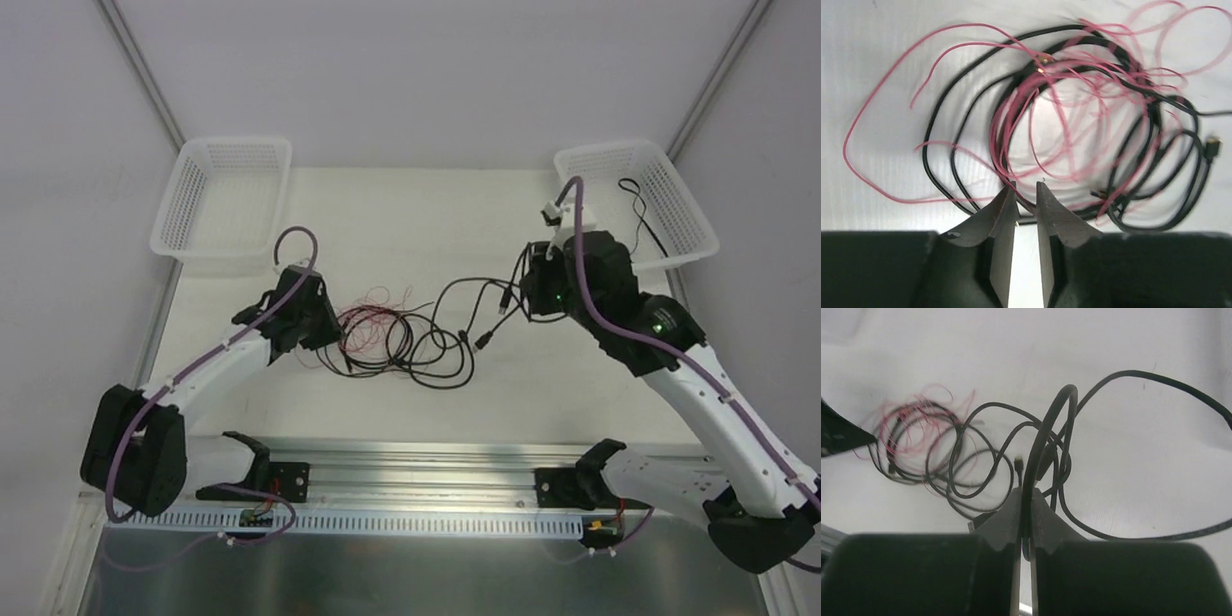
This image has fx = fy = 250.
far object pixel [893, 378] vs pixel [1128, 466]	Pixel [893, 378].
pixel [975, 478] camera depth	455mm.
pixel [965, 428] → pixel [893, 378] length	199mm.
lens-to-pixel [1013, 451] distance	458mm.
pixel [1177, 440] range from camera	444mm.
